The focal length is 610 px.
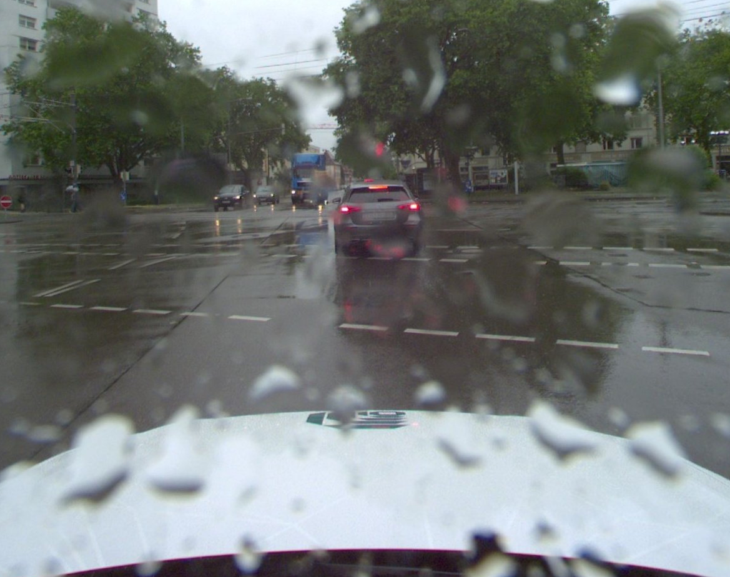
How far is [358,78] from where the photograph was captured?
1670 inches

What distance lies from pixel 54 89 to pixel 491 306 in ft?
213

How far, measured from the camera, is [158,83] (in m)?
60.3

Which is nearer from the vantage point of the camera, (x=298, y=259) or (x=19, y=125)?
(x=298, y=259)

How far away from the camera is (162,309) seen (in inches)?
294

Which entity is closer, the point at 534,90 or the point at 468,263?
the point at 468,263

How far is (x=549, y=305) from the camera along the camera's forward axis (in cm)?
712

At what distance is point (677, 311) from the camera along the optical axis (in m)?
6.60

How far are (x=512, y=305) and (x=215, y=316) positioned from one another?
3380 mm

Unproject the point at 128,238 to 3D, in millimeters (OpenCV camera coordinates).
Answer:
(-14684, -3080, 37117)

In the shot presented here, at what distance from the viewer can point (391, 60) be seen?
41.1 metres

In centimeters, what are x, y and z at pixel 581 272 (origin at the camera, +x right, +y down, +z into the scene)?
(313, -26, 900)

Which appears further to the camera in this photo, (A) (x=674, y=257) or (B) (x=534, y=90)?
(B) (x=534, y=90)

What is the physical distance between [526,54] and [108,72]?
127 ft

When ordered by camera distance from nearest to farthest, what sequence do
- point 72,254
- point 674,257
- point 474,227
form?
point 674,257 → point 474,227 → point 72,254

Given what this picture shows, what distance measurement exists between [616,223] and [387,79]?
29.3 metres

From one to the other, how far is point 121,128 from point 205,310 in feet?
214

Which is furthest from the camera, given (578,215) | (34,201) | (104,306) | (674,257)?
(34,201)

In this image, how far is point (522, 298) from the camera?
24.8 feet

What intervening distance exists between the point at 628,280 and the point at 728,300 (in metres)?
1.42

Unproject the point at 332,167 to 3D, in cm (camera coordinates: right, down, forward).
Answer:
(-61, -222, 1097)

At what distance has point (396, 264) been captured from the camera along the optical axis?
11.4 metres

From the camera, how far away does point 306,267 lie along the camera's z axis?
438 inches
